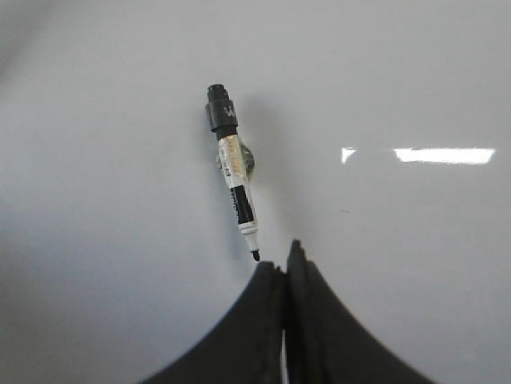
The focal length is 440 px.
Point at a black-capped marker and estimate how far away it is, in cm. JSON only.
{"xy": [233, 182], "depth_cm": 33.3}
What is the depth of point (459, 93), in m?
0.351
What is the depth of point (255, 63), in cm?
36.0
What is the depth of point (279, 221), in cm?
35.8
